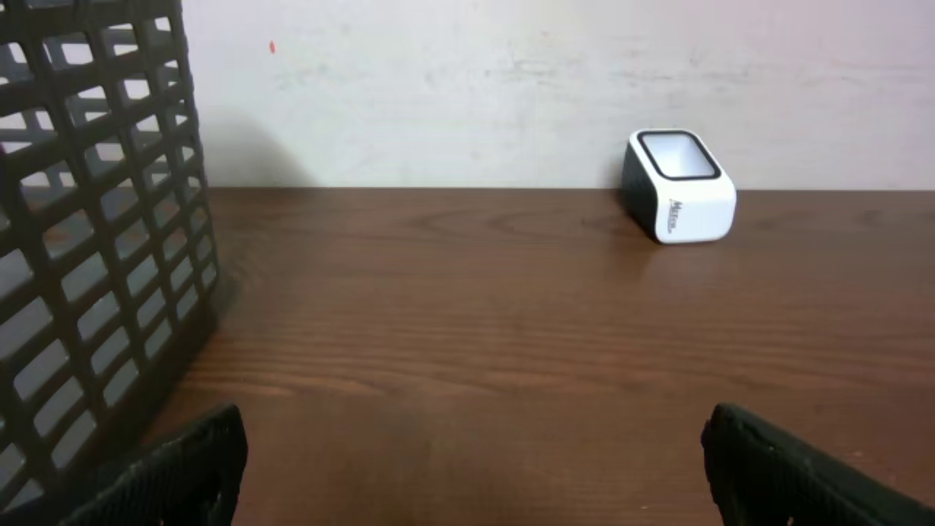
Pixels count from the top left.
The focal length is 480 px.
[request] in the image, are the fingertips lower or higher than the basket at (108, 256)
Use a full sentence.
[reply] In the image, the fingertips appear lower than the basket at (108, 256).
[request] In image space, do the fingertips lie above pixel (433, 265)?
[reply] No.
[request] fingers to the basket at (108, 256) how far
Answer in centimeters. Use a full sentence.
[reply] The separation between the fingertips and the basket at (108, 256) measures 23 cm.
